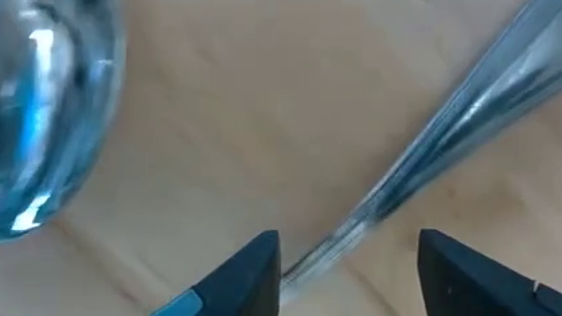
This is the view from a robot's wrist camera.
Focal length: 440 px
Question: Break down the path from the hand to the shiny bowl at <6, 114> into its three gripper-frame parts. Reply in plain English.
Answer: Looks like 8.1 cm to the left, 3.5 cm up and 0.1 cm forward.

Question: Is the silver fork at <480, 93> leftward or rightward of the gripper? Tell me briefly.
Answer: The silver fork at <480, 93>? right.

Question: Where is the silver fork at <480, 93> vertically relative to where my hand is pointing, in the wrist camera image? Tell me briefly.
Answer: Looks like 3.8 cm up.

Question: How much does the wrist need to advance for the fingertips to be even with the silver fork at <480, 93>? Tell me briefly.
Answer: 1.1 cm.

